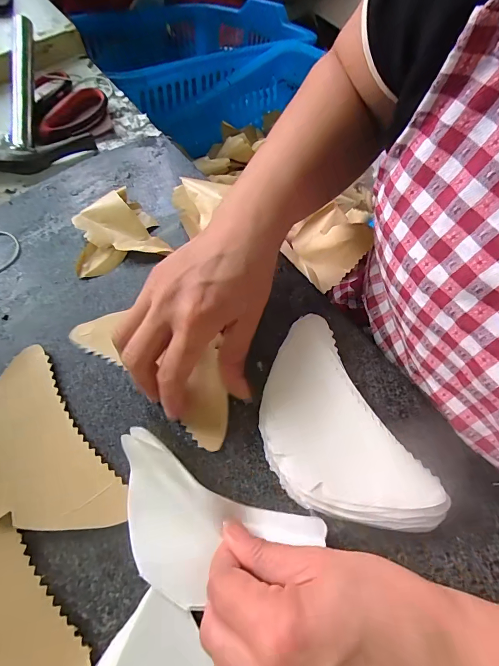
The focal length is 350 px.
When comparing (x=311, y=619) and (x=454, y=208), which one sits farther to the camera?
(x=454, y=208)

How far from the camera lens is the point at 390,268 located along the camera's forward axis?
0.23 meters

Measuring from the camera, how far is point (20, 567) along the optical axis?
0.713ft

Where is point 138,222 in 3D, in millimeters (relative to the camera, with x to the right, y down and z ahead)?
(-105, -105, 335)

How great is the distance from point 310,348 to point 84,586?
0.22 meters

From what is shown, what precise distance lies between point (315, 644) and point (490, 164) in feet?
0.73

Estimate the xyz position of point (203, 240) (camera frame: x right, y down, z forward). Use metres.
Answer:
(-0.032, -0.064, 0.246)

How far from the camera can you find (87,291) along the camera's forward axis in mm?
315

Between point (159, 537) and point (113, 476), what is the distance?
5.2 centimetres

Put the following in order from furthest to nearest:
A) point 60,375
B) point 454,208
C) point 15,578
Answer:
point 60,375, point 15,578, point 454,208

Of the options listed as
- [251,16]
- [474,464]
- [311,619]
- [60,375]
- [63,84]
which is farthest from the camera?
[251,16]

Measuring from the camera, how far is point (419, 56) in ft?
0.67

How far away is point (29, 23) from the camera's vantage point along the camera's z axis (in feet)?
1.48

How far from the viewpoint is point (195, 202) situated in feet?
1.11

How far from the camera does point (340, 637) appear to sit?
14.8 centimetres

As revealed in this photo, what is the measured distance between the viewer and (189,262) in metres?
0.24

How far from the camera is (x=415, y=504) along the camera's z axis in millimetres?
228

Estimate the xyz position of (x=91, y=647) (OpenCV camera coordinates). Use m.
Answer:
(-0.092, 0.183, 0.207)

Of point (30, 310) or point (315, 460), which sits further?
point (30, 310)

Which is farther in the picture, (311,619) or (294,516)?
(294,516)

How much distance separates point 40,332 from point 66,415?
0.262 feet

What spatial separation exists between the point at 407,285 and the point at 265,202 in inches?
4.41

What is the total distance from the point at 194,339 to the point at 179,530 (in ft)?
0.41
